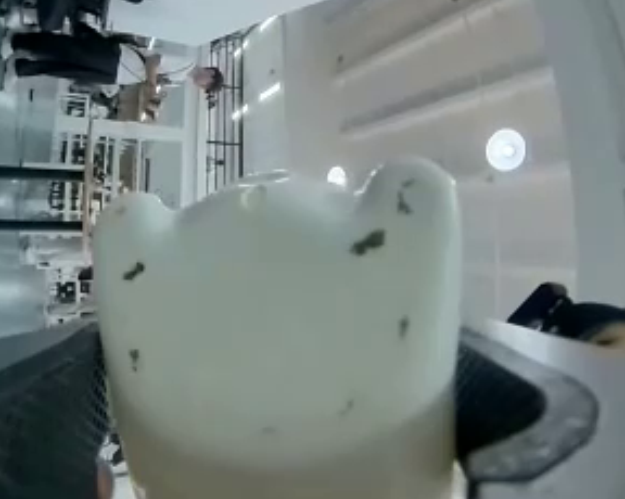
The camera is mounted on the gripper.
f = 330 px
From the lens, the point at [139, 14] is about 2.70 m away.
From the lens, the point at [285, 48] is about 6.72 m away.
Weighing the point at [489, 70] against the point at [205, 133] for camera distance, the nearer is the point at [489, 70].
